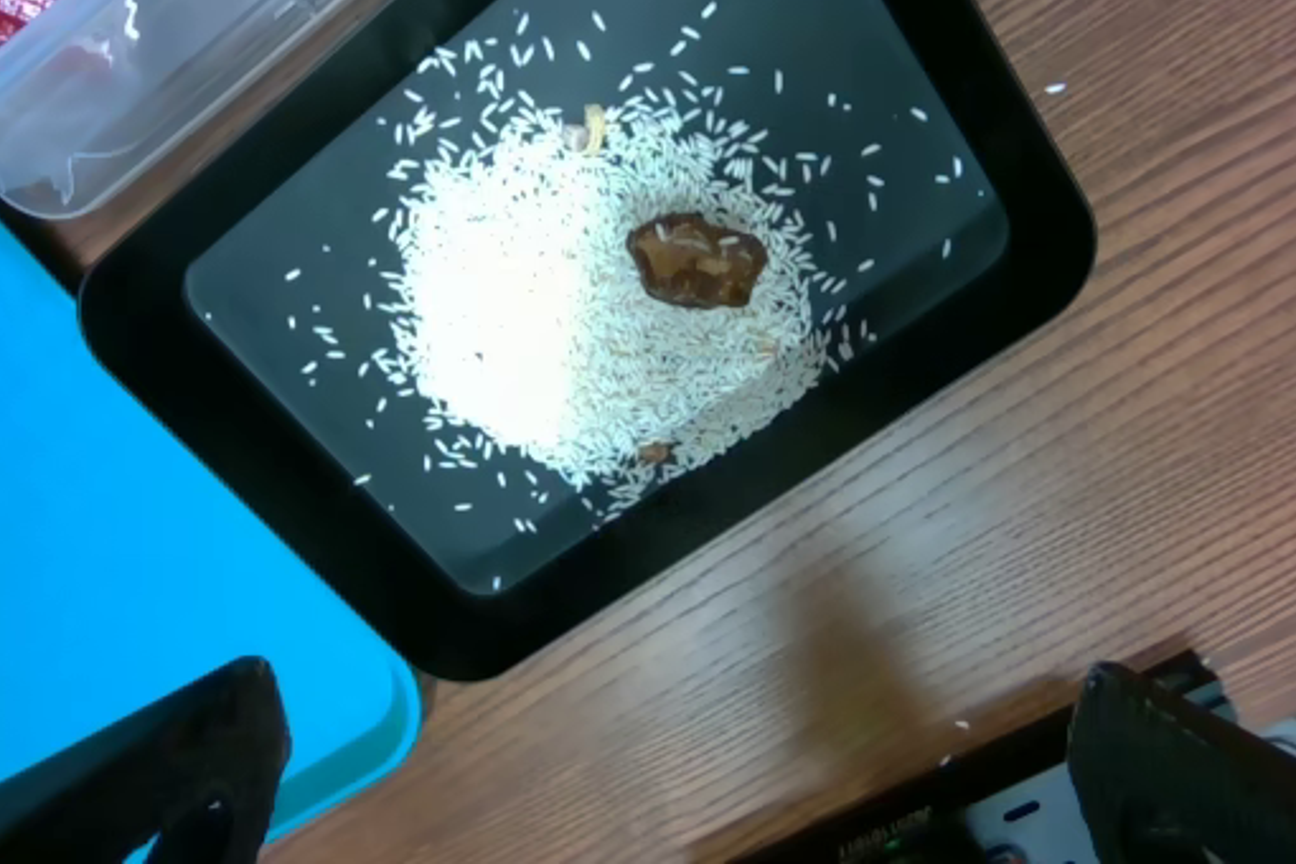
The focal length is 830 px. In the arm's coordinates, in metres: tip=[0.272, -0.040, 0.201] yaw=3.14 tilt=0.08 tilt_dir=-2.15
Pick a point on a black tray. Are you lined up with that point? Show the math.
Black tray: pixel (199, 359)
Where the gripper would land: (654, 303)
Gap right in the picture ≈ -0.160 m
Gap up in the picture ≈ -0.023 m
Picture right, in the arm's axes = (cos(yaw), sin(yaw)) = (cos(3.14), sin(3.14)) = (-1.000, 0.002)
Picture up, in the arm's axes = (-sin(yaw), cos(yaw)) = (-0.002, -1.000)
Move = gap right · picture right + gap up · picture up = -0.160 · (-1.000, 0.002) + (-0.023) · (-0.002, -1.000) = (0.160, 0.023) m
Target = tip + move = (0.272, -0.040) + (0.160, 0.023) = (0.432, -0.017) m
Length of the move = √(0.160² + 0.023²) = 0.162 m
Lined up (within 0.02 m)? 0.162 ≥ 0.02, so no
